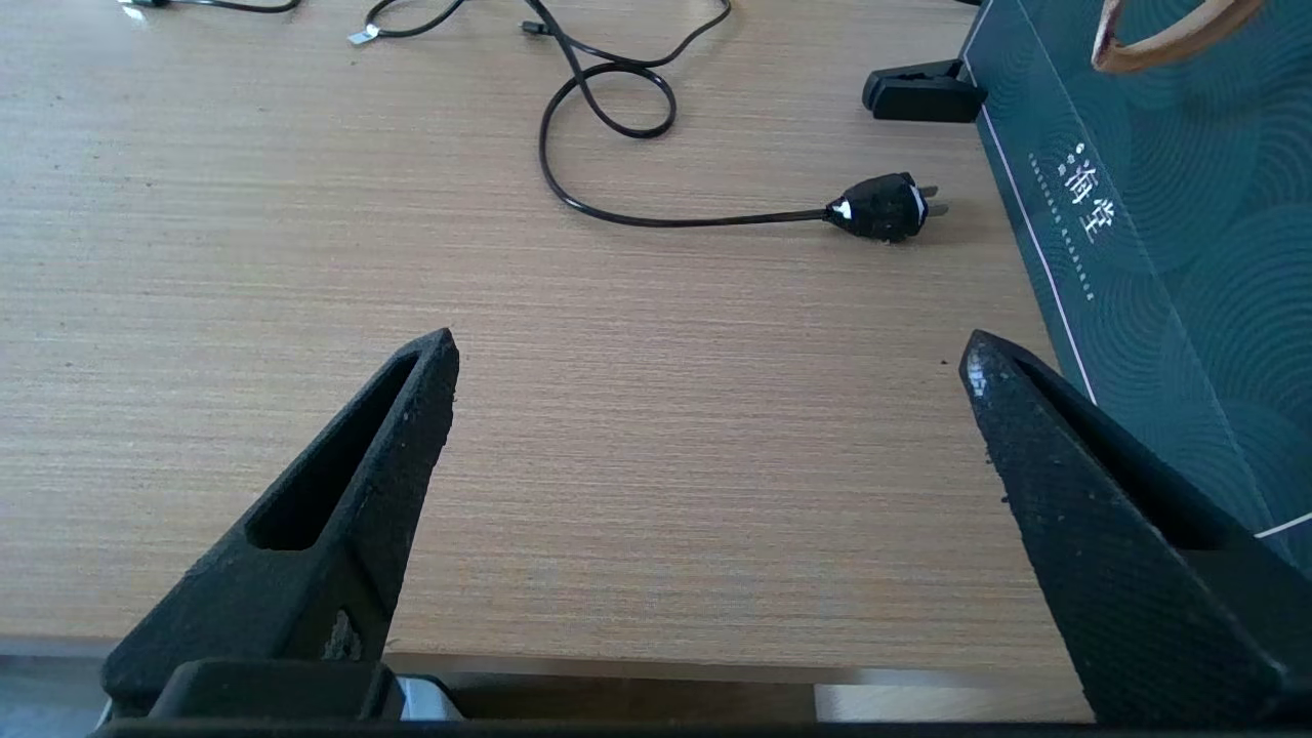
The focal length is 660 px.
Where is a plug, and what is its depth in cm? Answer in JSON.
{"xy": [882, 211], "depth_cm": 34.5}
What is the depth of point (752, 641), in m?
0.249
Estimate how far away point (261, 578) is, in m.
0.067
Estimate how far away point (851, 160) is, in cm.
38.6
